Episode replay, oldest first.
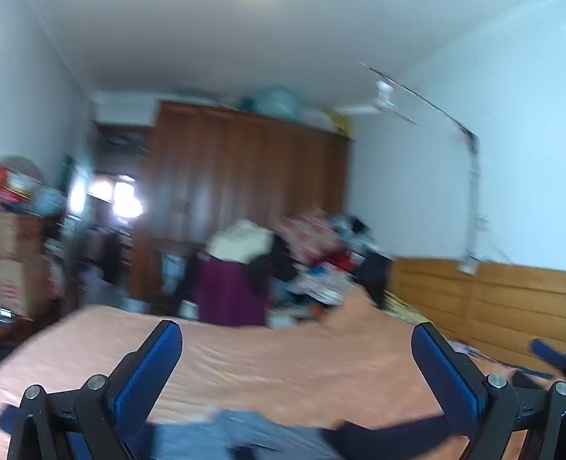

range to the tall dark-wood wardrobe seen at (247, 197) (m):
2.45
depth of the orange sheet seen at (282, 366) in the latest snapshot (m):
0.85
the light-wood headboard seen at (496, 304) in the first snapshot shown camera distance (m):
0.97
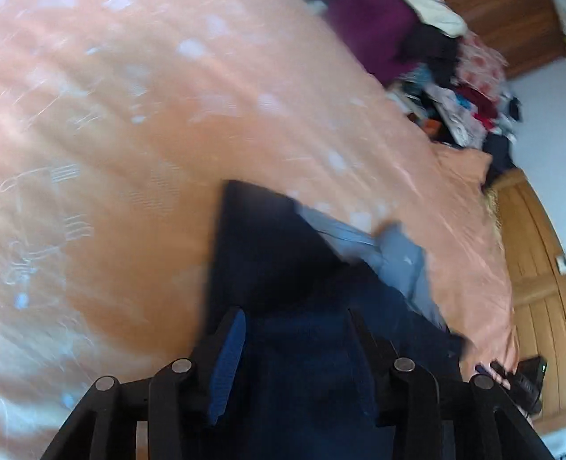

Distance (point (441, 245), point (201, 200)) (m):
0.59
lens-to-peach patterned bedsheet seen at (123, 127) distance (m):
0.13
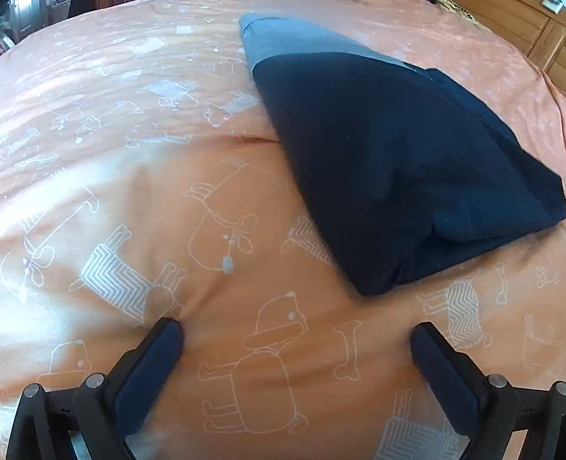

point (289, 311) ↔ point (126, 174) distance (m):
0.11
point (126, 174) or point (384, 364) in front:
point (384, 364)
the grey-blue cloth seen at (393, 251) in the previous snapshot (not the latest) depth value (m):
0.31
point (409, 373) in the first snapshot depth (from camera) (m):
0.77
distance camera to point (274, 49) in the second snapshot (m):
0.33
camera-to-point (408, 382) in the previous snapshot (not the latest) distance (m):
0.06
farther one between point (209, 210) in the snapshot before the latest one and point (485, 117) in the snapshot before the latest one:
point (485, 117) in the snapshot before the latest one
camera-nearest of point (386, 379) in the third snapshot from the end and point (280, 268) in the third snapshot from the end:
point (386, 379) in the third snapshot from the end
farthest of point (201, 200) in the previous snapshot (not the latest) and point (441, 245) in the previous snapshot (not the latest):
point (441, 245) in the previous snapshot (not the latest)
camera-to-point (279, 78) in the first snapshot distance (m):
2.14
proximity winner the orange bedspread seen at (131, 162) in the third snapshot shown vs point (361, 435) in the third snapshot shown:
point (361, 435) in the third snapshot shown
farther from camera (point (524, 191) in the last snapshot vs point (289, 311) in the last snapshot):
point (524, 191) in the last snapshot
